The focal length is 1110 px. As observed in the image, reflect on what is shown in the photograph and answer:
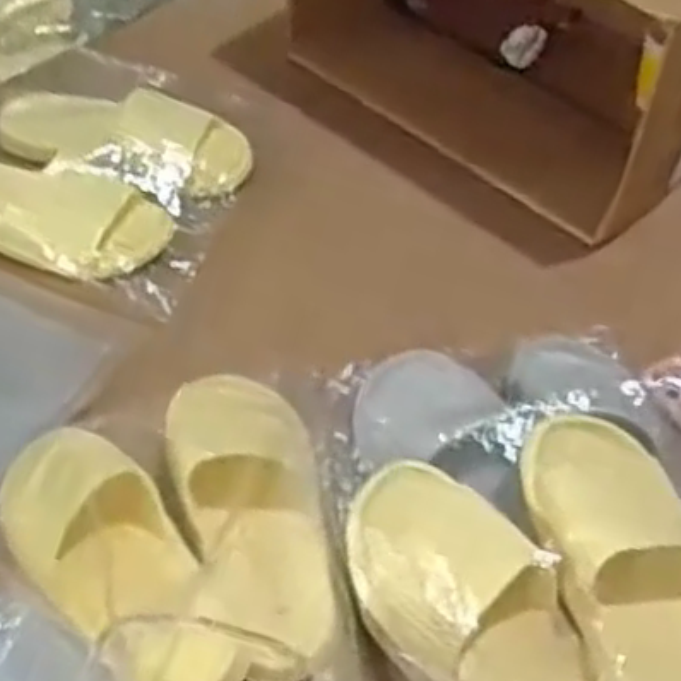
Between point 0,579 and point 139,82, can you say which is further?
point 139,82

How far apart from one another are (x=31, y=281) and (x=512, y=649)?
495mm

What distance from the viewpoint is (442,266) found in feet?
3.844

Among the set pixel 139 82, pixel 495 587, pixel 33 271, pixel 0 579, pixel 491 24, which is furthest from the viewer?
pixel 491 24

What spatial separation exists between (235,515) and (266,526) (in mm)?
23

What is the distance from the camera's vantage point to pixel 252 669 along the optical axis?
2.326ft

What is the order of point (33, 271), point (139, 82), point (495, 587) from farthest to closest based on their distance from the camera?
1. point (139, 82)
2. point (33, 271)
3. point (495, 587)

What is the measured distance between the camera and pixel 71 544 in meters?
0.730

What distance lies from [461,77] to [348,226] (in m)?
0.187

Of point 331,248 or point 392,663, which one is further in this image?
point 331,248

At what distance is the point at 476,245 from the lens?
1164 mm

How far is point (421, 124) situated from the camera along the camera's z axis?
1.114 m

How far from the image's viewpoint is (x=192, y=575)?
29.11 inches

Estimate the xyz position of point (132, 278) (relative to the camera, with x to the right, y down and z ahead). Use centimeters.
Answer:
(-16.9, -5.0, 90.5)

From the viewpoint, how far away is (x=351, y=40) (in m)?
1.125

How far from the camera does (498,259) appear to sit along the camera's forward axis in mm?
1165

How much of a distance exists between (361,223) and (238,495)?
1.544 ft

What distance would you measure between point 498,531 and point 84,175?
18.39 inches

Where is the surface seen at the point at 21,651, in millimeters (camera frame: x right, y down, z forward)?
(-206, 200, 710)

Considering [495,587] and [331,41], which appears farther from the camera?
[331,41]

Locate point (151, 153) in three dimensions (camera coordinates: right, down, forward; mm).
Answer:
(-164, -162, 972)

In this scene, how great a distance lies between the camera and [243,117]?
110.1 centimetres

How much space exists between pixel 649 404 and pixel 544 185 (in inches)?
13.22
